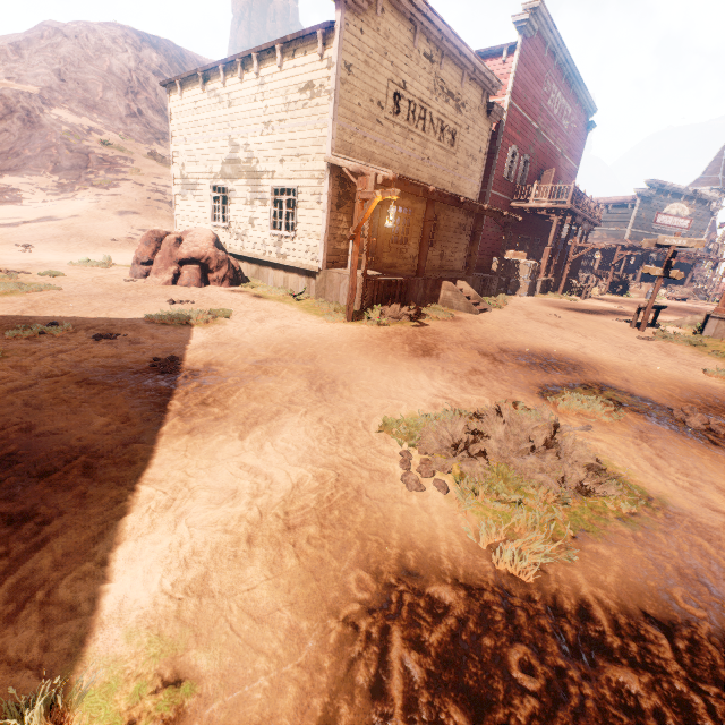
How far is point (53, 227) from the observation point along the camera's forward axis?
19.1m

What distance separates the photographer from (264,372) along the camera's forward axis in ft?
18.4

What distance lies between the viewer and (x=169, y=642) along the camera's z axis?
6.14 feet

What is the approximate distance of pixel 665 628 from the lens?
2250 mm

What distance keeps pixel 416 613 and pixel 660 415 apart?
572 centimetres

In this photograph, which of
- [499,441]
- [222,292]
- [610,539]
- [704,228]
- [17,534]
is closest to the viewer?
[17,534]

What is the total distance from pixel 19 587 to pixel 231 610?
3.96ft

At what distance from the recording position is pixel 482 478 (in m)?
3.29

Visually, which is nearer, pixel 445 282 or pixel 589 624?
pixel 589 624

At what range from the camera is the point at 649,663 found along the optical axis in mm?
2045

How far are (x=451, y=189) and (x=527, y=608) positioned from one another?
16.4 metres

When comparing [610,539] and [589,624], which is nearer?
[589,624]

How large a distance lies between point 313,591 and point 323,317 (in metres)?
7.43

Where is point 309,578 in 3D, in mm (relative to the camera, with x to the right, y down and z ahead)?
(-336, 1378, 2314)

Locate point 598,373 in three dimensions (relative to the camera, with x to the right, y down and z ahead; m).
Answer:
(4.94, 0.22, 7.58)

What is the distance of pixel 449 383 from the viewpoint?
19.7 ft

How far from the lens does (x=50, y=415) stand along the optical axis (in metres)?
3.81

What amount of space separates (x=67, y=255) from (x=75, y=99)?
36.8 m

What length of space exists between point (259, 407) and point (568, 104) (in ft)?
96.3

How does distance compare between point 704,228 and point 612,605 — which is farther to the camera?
point 704,228

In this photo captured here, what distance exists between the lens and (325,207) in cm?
1077

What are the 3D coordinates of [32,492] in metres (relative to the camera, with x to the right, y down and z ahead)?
(-2.49, 0.98, 2.74)

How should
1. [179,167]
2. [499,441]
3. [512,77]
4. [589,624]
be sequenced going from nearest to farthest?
[589,624], [499,441], [179,167], [512,77]
